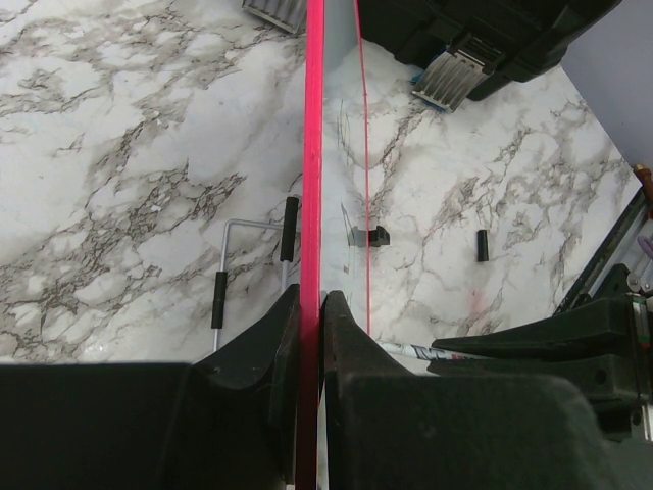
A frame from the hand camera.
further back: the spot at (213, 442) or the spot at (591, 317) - The spot at (591, 317).
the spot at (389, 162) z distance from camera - 48 centimetres.
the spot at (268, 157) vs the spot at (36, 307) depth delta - 10 centimetres.
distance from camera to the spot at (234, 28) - 43 centimetres.
